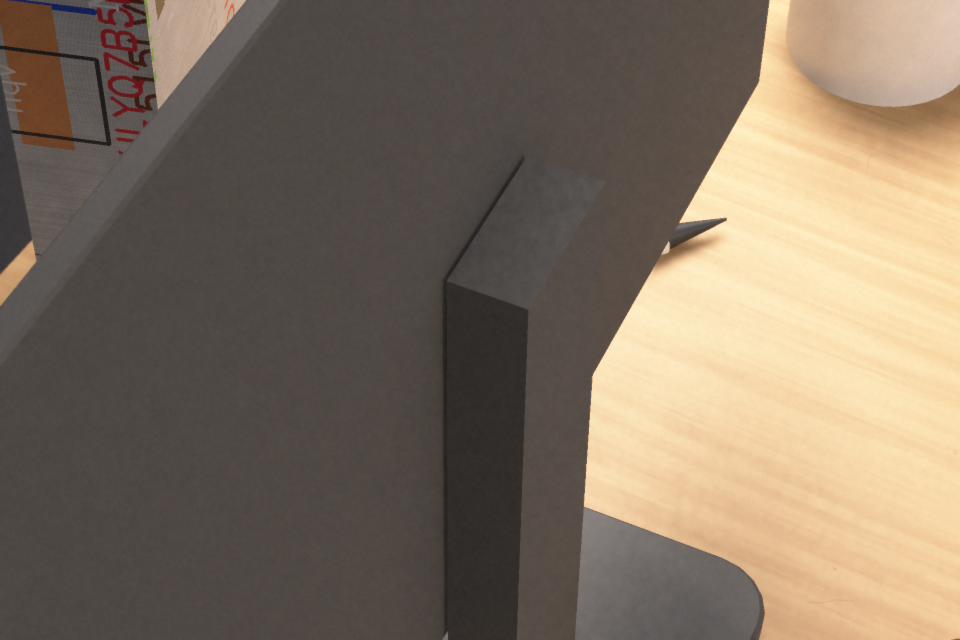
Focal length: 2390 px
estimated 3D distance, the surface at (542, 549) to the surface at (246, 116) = 303 mm
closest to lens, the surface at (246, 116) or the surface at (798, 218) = The surface at (246, 116)
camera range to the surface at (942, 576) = 944 mm
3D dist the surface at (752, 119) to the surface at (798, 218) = 66 mm
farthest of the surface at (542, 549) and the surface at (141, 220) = The surface at (542, 549)
